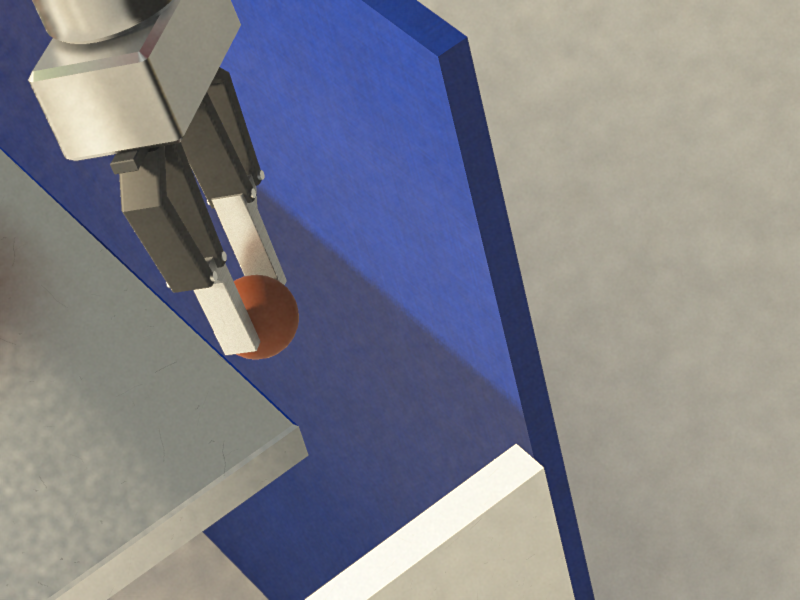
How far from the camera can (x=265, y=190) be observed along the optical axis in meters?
1.72

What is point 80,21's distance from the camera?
1.09m

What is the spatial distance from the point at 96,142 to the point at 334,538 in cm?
104.3

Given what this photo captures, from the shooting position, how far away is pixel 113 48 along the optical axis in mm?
1084

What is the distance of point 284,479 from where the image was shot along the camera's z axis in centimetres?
213.3

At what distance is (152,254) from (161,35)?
0.10 meters

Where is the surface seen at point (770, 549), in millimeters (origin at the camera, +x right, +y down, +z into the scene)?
(344, 231, 2388)

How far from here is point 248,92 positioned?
162.8cm

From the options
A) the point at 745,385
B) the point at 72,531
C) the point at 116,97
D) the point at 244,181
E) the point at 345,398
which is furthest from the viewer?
the point at 745,385

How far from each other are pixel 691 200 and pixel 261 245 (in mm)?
1547

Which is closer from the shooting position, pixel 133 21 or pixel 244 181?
pixel 133 21

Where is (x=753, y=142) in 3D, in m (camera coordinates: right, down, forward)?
(0.377, -0.168, 2.747)

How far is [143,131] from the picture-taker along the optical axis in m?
1.09

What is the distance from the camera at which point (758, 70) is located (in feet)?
9.25

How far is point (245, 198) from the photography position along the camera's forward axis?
119.4 centimetres

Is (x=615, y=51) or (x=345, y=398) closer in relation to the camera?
(x=345, y=398)

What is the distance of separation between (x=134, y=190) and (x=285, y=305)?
11.3cm

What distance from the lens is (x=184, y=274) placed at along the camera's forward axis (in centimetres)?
114.1

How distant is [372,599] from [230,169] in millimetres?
208

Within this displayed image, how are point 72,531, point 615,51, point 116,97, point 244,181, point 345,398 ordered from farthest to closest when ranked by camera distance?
point 615,51, point 345,398, point 72,531, point 244,181, point 116,97

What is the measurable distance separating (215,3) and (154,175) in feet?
0.28

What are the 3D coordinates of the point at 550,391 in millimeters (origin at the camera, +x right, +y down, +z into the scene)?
(150, 91, 2567)

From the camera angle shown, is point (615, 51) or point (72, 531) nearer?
point (72, 531)
